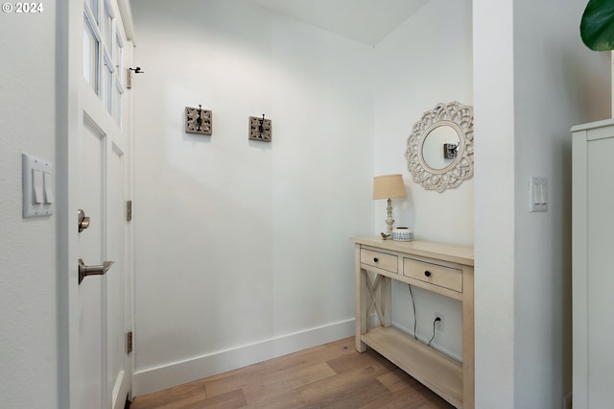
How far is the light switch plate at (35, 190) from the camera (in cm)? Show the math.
Endpoints: (37, 157), (37, 217)
Real size ≈ 10.7 cm
Apparent size = 217 − 157 = 60 px
Focal length ≈ 250 px
Distance = focal length × real size / apparent size = 250 × 10.7 / 60 = 44.6 cm
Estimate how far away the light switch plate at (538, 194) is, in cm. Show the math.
Endpoints: (538, 176), (538, 212)
Real size ≈ 13.6 cm
Apparent size = 212 − 176 = 36 px
Distance = focal length × real size / apparent size = 250 × 13.6 / 36 = 94.4 cm
